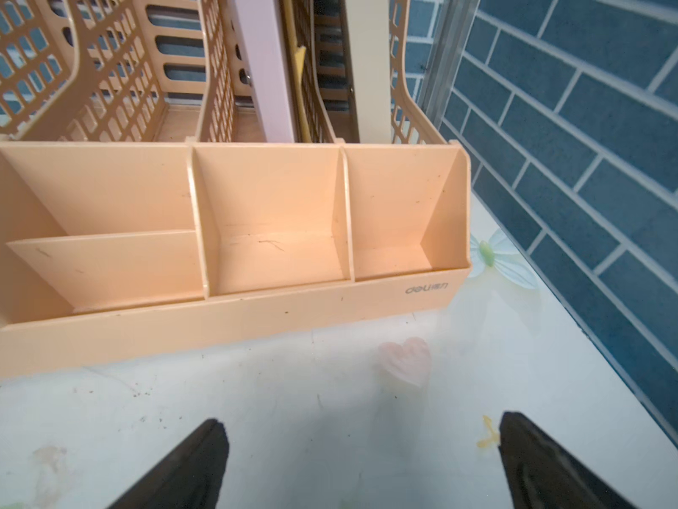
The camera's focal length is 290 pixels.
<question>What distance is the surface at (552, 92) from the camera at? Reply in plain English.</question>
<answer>That's 28.9 cm.</answer>
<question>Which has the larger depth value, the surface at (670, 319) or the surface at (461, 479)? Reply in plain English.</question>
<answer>Probably the surface at (670, 319).</answer>
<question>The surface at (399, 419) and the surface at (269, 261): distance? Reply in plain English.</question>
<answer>Around 12.6 cm, point to point.</answer>
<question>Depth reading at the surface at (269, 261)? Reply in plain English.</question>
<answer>20.0 cm from the camera.</answer>
